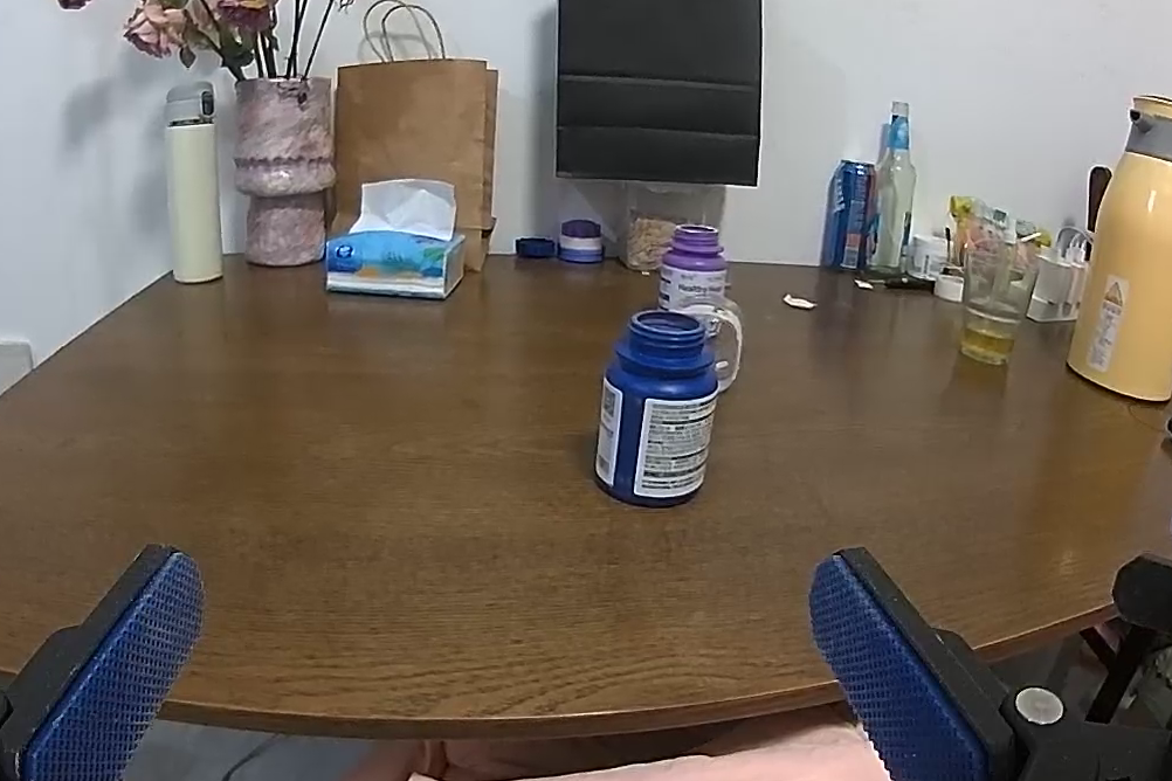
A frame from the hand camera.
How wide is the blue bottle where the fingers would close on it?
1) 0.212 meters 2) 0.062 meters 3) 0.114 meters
2
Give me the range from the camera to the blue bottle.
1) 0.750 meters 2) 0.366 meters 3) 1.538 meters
2
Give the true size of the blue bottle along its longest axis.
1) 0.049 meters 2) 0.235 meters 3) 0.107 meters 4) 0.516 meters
3
